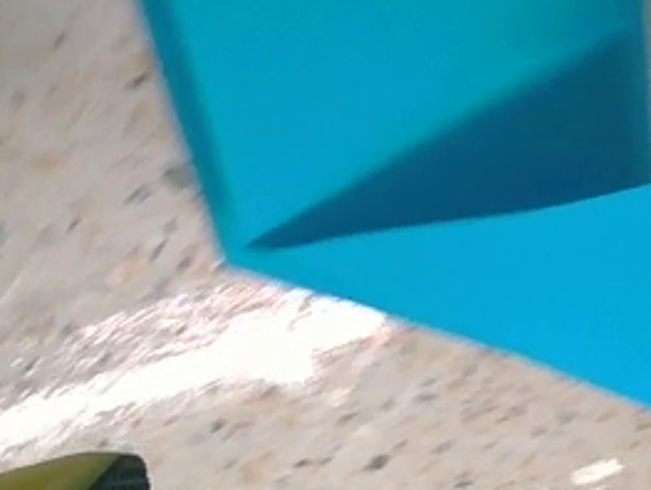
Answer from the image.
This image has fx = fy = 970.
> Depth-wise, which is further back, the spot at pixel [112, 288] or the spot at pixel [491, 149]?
The spot at pixel [491, 149].
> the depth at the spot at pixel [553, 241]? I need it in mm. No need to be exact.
About 192 millimetres.
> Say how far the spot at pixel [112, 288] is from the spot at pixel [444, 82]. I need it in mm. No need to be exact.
About 65 millimetres.
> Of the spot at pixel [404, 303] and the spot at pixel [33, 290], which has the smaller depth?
The spot at pixel [33, 290].
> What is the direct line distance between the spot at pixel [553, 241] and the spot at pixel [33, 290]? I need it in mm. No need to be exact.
About 99 millimetres.
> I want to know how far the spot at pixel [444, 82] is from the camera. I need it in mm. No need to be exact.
About 167 millimetres.
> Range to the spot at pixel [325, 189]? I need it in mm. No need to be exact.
About 164 millimetres.
